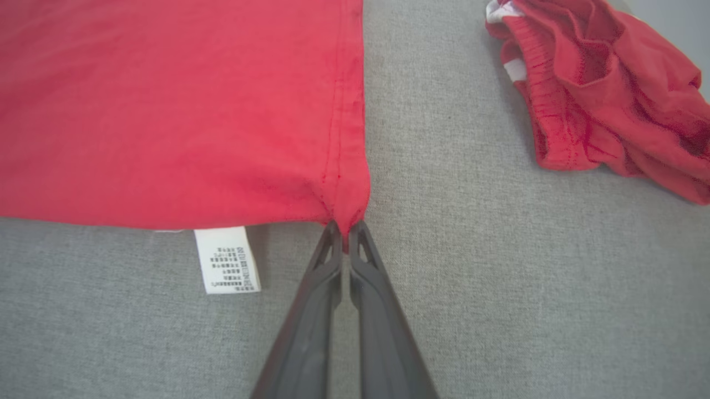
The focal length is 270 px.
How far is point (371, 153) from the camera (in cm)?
15.6
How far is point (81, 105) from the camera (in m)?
0.156
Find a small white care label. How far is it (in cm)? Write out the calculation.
Pixel: (227, 260)
Edges: (222, 228), (233, 293)
Size in the image = sqrt((233 - 222)^2 + (293 - 228)^2) = 66 px
Real size ≈ 3.0 cm
Depth = focal length * real size / size in the image = 270 * 3.0 / 66 = 12.3 cm
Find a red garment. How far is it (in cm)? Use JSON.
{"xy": [166, 110], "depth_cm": 15.7}
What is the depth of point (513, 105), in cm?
17.6
